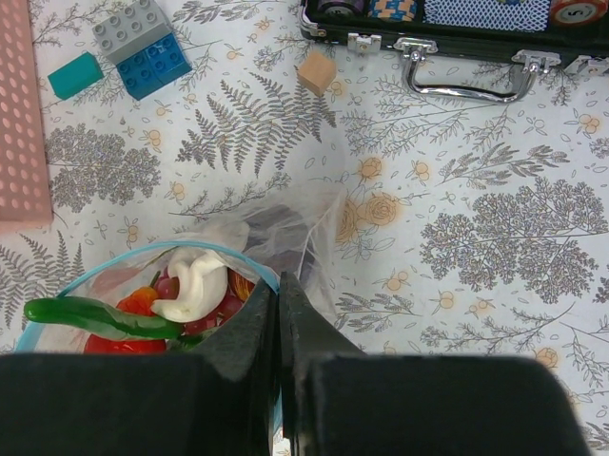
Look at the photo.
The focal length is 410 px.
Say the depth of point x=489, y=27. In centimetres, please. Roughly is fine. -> about 35 cm
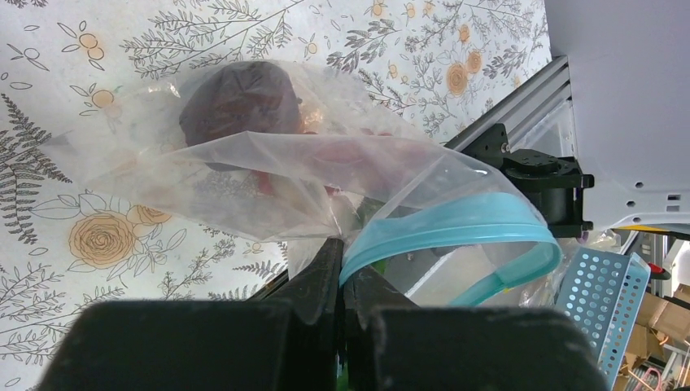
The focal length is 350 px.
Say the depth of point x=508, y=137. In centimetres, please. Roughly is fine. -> about 52 cm
